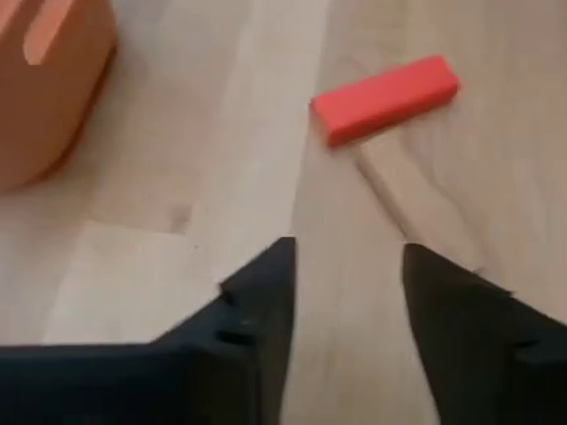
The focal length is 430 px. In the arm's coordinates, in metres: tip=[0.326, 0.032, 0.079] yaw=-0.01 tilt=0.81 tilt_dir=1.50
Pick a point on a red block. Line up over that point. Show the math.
Red block: at (398, 94)
Spot straight below the gripper: (332, 322)
Error right in the image ≈ 0.034 m
Error up in the image ≈ 0.112 m
Image right, in the arm's axes = (cos(yaw), sin(yaw)) = (cos(-0.01), sin(-0.01)) = (1.000, -0.010)
Image up, in the arm's axes = (-sin(yaw), cos(yaw)) = (0.010, 1.000)
Move = error right × image right + error up × image up = 0.034 × (1.000, -0.010) + 0.112 × (0.010, 1.000) = (0.035, 0.112) m
Target = tip + move = (0.326, 0.032) + (0.035, 0.112) = (0.361, 0.144) m
Length of the move = √(0.035² + 0.112²) = 0.117 m
Lined up already (within 0.02 m)? 0.117 ≥ 0.02, so no
